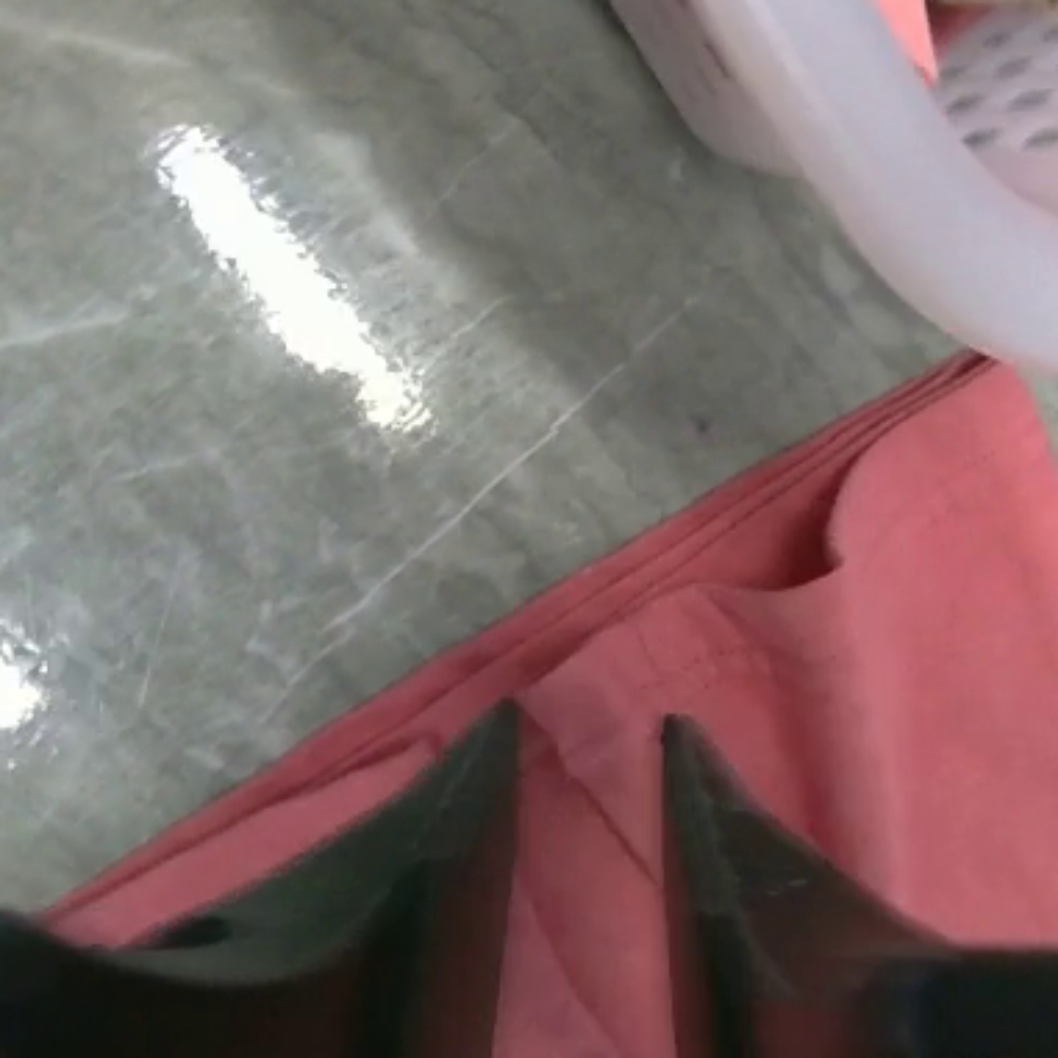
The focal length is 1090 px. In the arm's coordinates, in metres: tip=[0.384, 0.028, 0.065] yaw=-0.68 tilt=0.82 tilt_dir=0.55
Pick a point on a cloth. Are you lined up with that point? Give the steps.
Cloth: at (878, 620)
Going straight down, the gripper lands at: (505, 671)
Gap right in the image ≈ 0.073 m
Gap up in the image ≈ 0.008 m
Image right, in the arm's axes = (cos(yaw), sin(yaw)) = (cos(-0.68), sin(-0.68)) = (0.778, -0.629)
Image up, in the arm's axes = (-sin(yaw), cos(yaw)) = (0.629, 0.778)
Move = gap right × image right + gap up × image up = 0.073 × (0.778, -0.629) + 0.008 × (0.629, 0.778) = (0.062, -0.040) m
Goal = tip + move = (0.384, 0.028) + (0.062, -0.040) = (0.446, -0.012) m
Length of the move = √(0.062² + (-0.040)²) = 0.074 m
Lined up (within 0.02 m)? 0.074 ≥ 0.02, so no
